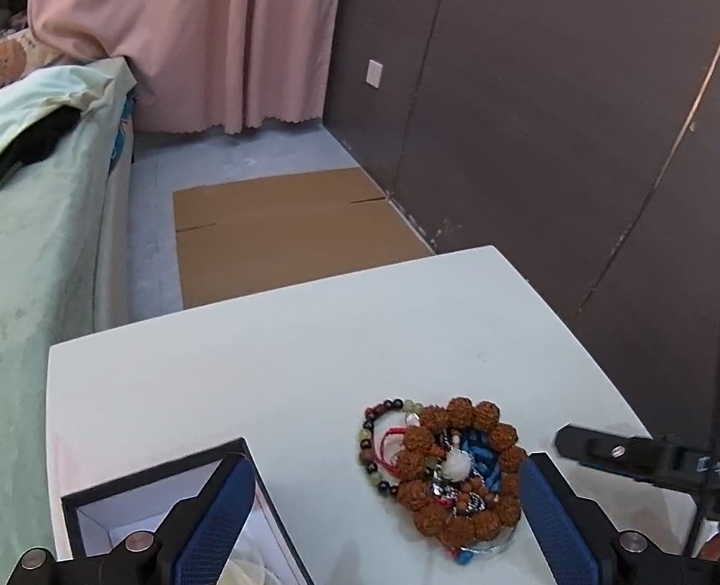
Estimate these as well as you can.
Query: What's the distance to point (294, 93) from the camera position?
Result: About 1.517 m.
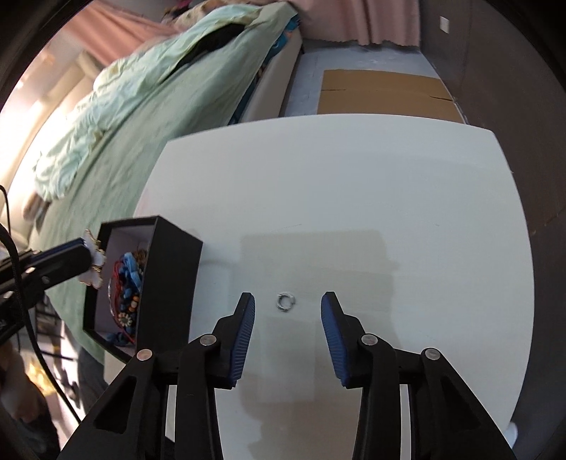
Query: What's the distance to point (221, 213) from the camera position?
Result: About 0.195 m.
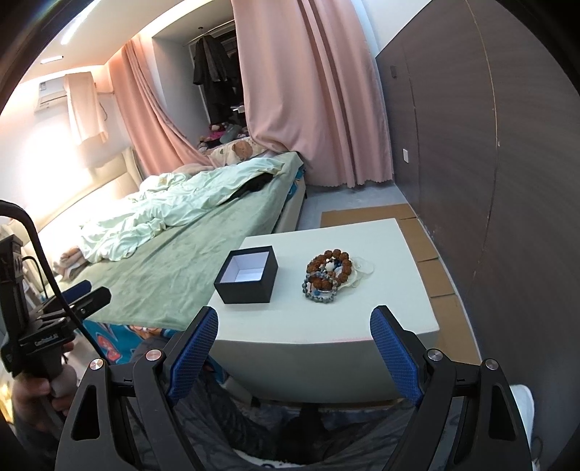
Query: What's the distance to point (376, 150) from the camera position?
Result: About 1.630 m.
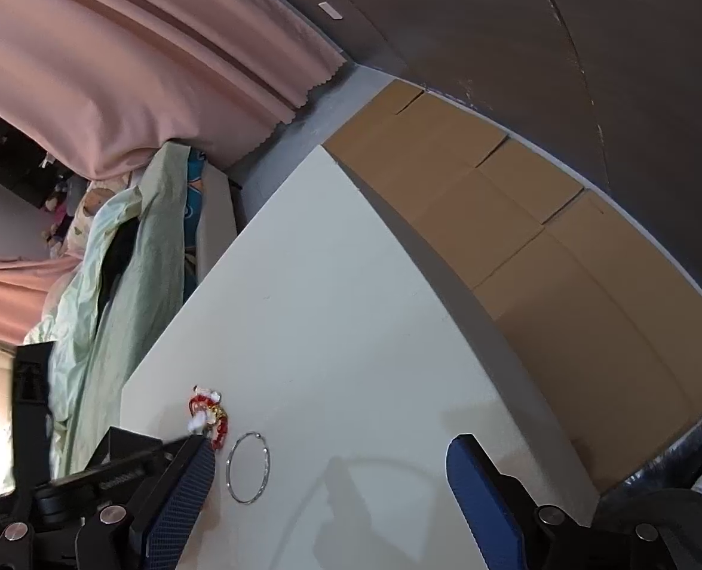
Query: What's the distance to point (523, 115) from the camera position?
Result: About 0.662 m.
